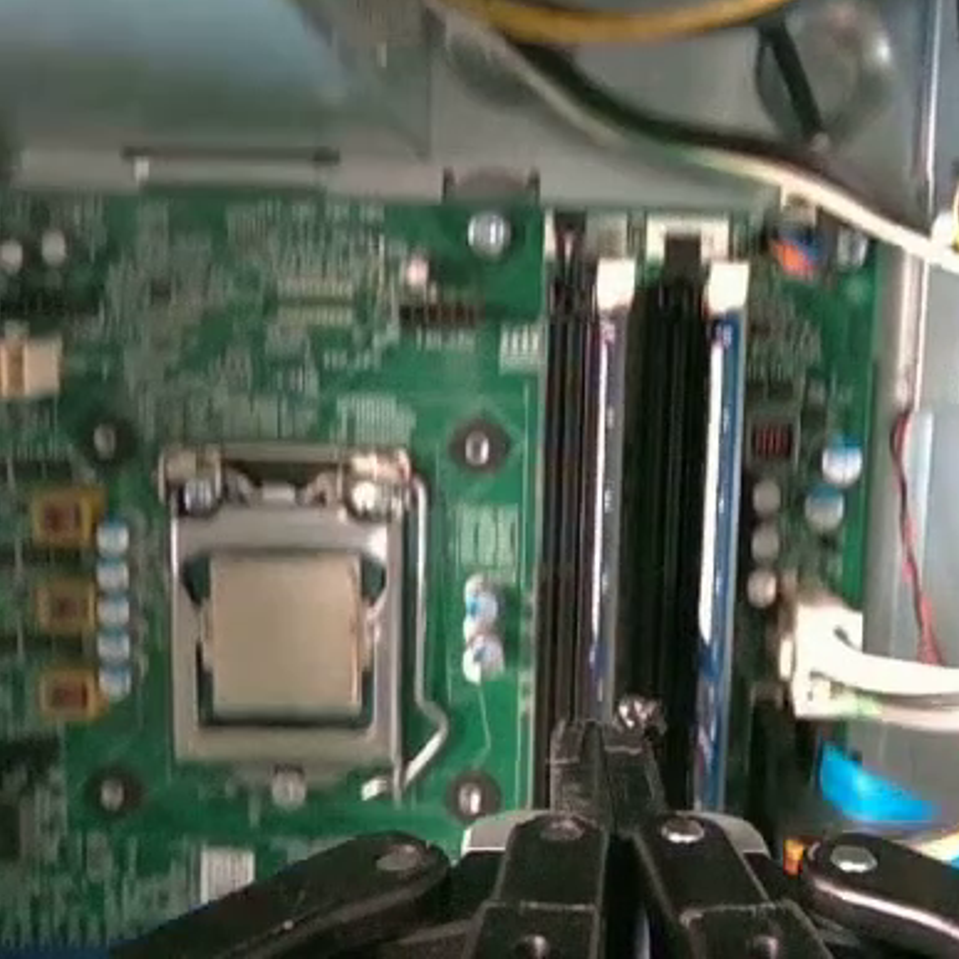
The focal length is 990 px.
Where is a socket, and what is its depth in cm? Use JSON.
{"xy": [286, 625], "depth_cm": 19.7}
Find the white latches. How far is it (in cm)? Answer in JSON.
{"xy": [613, 288], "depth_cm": 18.2}
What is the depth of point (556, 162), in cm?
20.4
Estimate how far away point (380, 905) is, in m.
0.09
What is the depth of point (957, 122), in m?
0.20
